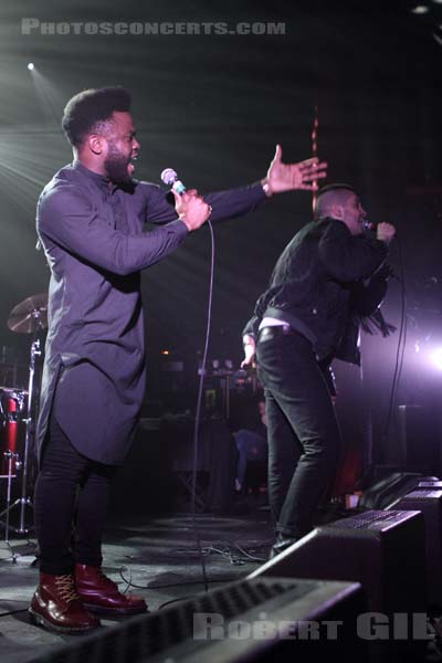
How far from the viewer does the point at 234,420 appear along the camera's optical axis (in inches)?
390

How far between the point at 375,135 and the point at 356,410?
2.62 meters

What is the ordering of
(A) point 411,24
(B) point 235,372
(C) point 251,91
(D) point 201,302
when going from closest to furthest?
(A) point 411,24 → (C) point 251,91 → (B) point 235,372 → (D) point 201,302

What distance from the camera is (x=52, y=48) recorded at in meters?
7.67

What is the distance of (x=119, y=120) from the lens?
8.57 ft

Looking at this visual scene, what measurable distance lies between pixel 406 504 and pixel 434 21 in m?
4.60

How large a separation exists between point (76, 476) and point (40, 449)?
0.53 ft

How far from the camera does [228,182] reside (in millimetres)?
11914

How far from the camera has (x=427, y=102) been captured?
629cm

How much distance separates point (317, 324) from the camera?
3213 millimetres

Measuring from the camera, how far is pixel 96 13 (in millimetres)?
6762

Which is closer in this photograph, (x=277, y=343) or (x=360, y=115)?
(x=277, y=343)

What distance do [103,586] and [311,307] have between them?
1.53 m

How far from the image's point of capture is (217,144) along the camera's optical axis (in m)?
10.4

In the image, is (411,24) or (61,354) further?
(411,24)

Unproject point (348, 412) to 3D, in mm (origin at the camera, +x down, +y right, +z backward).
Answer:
(794, 1247, -6699)

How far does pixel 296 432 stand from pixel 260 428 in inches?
235

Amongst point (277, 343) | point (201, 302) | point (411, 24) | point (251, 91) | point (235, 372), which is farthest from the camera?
point (201, 302)

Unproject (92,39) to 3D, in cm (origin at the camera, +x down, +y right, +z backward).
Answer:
(-312, -138, -732)

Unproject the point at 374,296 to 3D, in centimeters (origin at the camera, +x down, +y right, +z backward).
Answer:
(-19, 84, -376)

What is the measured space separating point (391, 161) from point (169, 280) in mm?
7363

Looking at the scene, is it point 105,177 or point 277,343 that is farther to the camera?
point 277,343

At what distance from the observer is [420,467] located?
532 cm
